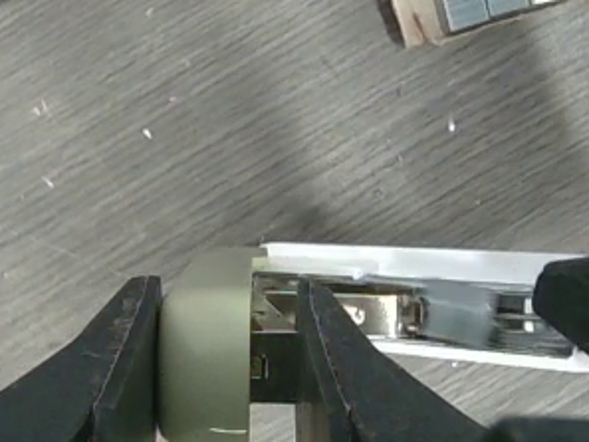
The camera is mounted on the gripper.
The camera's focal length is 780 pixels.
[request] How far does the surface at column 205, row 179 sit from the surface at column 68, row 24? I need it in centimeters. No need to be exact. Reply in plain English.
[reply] Straight-line distance, the surface at column 68, row 24 to the surface at column 205, row 179: 6 cm.
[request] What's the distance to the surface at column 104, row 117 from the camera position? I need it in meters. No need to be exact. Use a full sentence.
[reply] The distance between the lens and the surface at column 104, row 117 is 0.24 m.
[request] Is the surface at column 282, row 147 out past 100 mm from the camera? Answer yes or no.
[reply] Yes.
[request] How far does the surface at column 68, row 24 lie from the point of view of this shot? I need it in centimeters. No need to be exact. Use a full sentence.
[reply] The surface at column 68, row 24 is at a depth of 23 cm.
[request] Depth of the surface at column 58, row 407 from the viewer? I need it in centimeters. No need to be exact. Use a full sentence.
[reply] In this image, the depth of the surface at column 58, row 407 is roughly 8 cm.
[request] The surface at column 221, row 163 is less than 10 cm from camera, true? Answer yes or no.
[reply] No.
